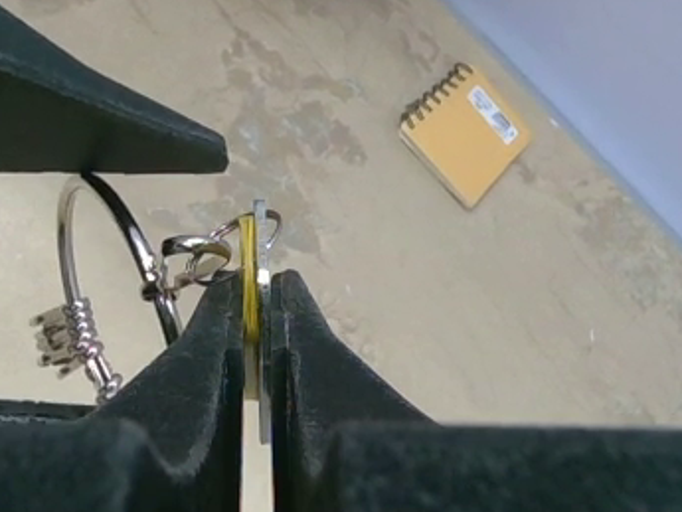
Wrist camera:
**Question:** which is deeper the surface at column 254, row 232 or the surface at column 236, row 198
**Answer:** surface at column 236, row 198

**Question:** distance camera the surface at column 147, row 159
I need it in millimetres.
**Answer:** 179

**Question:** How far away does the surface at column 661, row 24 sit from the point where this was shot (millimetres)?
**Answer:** 612

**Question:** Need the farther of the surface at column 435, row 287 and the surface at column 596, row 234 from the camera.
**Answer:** surface at column 596, row 234

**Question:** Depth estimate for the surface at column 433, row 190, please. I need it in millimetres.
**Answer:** 581

